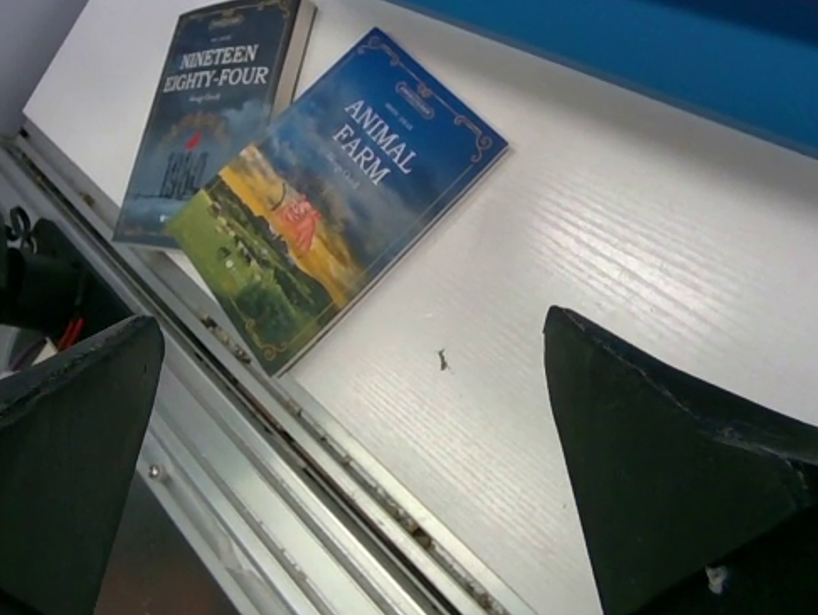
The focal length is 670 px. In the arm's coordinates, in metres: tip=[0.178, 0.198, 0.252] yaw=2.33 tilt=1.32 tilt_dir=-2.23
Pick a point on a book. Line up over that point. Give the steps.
Book: at (315, 209)
Spot straight below the gripper: (599, 431)
Offset right in the picture ≈ -0.157 m
Offset up in the picture ≈ 0.150 m
Picture right, in the arm's axes = (cos(yaw), sin(yaw)) = (cos(2.33), sin(2.33)) = (-0.688, 0.725)
Picture up, in the arm's axes = (-sin(yaw), cos(yaw)) = (-0.725, -0.688)
Move = offset right × picture right + offset up × picture up = -0.157 × (-0.688, 0.725) + 0.150 × (-0.725, -0.688) = (-0.001, -0.217) m
Target = tip + move = (0.178, 0.198) + (-0.001, -0.217) = (0.177, -0.019) m
Distance to move = √((-0.001)² + (-0.217)²) = 0.217 m
Lined up before moving (within 0.02 m)? 0.217 ≥ 0.02, so no
